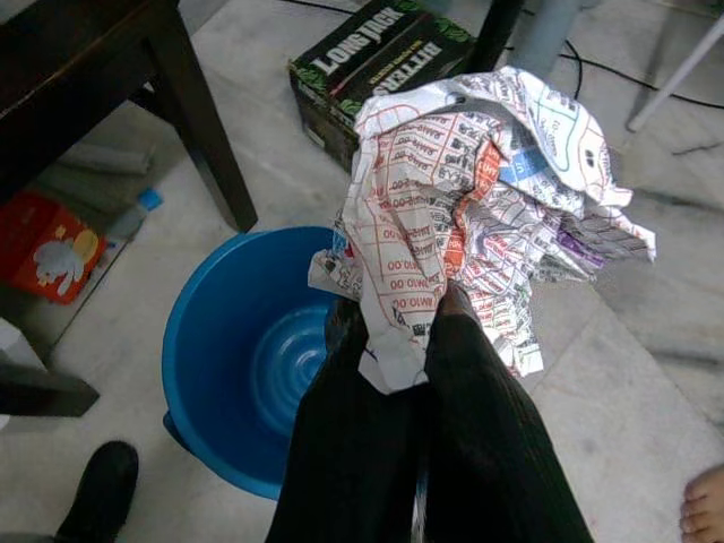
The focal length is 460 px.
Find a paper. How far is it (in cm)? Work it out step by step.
Position in the image: (483, 187)
Opposite edges: (339, 292), (608, 157)
Size in pixels = sqrt((608 - 339)^2 + (292 - 157)^2) = 301 px
Physical size: about 6.1 cm
Depth = focal length * physical size / size in pixels = 460 * 6.1 / 301 = 9.3 cm
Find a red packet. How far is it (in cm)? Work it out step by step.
Position in the image: (51, 251)
Opposite edges: (24, 289), (62, 206)
Size in pixels = sqrt((62 - 24)^2 + (289 - 206)^2) = 91 px
Physical size: about 11.5 cm
Depth = focal length * physical size / size in pixels = 460 * 11.5 / 91 = 58.1 cm
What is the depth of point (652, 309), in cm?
72.8
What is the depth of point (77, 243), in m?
0.640
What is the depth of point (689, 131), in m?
0.842
